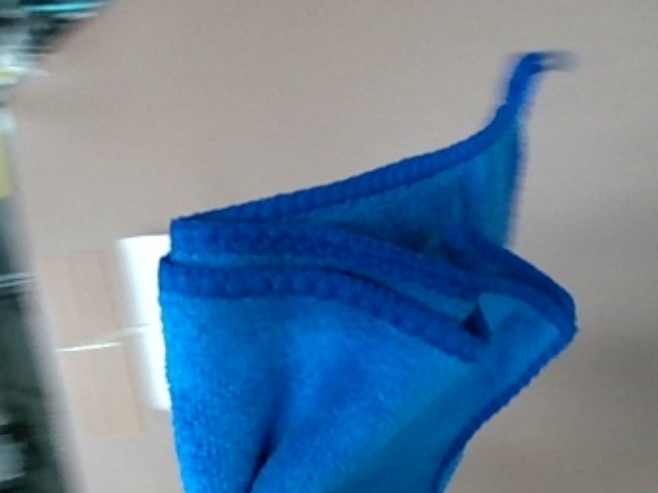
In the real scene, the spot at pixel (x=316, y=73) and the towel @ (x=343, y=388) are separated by 61 centimetres, point to point.
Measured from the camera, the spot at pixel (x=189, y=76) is 89 centimetres away.
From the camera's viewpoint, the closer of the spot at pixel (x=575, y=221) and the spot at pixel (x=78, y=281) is the spot at pixel (x=575, y=221).
